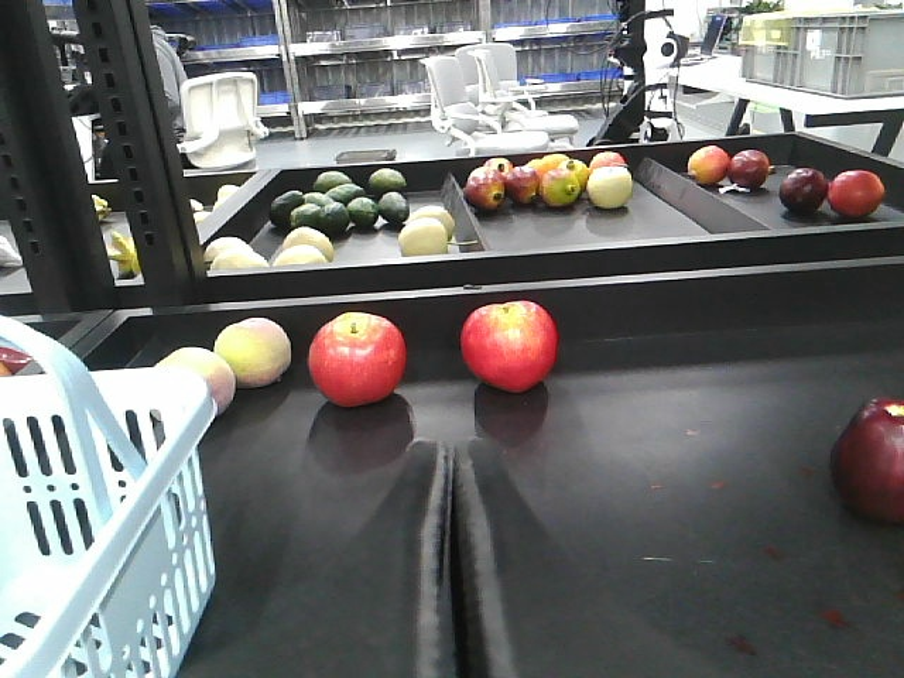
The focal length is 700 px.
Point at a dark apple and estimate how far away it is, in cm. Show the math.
Position in the image: (873, 459)
Endpoints: (867, 403), (867, 519)
Span in pixels = 519 - 403 = 116 px
True span ≈ 8.0 cm
Depth = focal length · true span / span in pixels = 700 · 8.0 / 116 = 48.3 cm
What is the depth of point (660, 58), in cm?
209.3
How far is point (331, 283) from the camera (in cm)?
90.3
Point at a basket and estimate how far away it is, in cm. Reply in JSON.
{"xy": [86, 480], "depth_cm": 32.1}
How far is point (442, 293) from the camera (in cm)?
79.8
